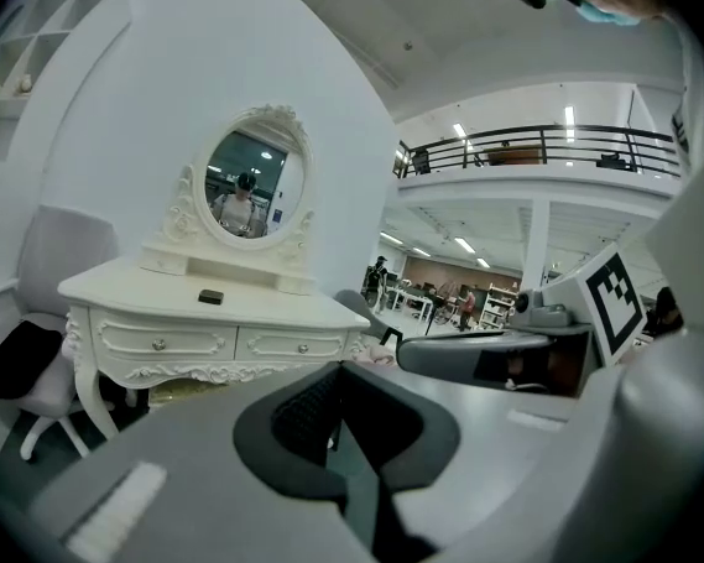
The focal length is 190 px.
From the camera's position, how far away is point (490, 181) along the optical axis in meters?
2.285

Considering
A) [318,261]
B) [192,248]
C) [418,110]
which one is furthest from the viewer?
[418,110]

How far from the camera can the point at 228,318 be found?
43.0 centimetres

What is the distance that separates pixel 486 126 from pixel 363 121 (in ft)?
13.353

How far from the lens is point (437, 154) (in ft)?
10.551

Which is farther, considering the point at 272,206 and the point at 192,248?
the point at 272,206

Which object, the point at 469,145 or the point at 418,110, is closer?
the point at 469,145

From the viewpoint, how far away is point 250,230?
30.53 inches

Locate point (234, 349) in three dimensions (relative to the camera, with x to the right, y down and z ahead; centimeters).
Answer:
(-33.6, 20.1, 46.7)

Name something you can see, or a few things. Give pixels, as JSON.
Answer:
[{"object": "oval mirror", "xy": [255, 184]}]

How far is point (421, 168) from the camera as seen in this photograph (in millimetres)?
3572

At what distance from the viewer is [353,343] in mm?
742

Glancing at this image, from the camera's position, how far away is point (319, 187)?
35.38 inches

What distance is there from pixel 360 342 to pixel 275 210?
732 mm

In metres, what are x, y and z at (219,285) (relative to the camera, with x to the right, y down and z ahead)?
(-0.490, 0.018, 0.600)

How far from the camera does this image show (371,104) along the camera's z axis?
3.197 ft

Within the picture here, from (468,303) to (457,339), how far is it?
6028 millimetres

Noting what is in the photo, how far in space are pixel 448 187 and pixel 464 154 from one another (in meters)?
0.837
